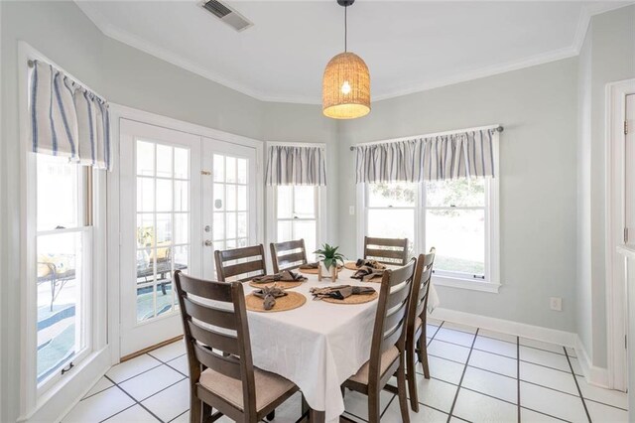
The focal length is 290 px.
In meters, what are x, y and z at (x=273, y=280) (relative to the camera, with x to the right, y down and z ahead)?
(-0.31, 0.49, 2.10)

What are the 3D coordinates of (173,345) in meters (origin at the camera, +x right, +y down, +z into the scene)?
(-1.38, 1.27, 2.82)

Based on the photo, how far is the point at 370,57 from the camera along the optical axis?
2.91 metres

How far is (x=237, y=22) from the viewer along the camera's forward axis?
7.70ft

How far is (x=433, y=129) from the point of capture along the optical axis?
3438 millimetres

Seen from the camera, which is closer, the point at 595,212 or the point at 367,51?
the point at 595,212

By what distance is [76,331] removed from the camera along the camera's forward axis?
217 cm

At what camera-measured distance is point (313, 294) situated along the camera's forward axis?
1779mm

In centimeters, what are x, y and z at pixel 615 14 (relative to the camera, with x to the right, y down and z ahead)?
(213, -141, 211)

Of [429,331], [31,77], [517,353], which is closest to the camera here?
[31,77]

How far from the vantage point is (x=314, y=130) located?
13.1 feet

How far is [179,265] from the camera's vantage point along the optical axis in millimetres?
2955

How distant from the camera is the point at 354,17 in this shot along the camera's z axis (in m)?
2.28

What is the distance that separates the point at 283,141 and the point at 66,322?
9.27ft

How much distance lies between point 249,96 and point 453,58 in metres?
2.34

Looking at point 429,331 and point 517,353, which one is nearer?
point 517,353

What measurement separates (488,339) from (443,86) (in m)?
2.73

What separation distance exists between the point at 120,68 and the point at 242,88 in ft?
4.42

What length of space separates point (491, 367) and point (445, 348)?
0.40 metres

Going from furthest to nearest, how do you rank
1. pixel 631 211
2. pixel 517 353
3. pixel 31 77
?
pixel 517 353 → pixel 631 211 → pixel 31 77

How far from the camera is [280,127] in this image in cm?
391

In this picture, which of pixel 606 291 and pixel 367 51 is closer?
pixel 606 291

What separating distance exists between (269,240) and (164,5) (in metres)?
2.56
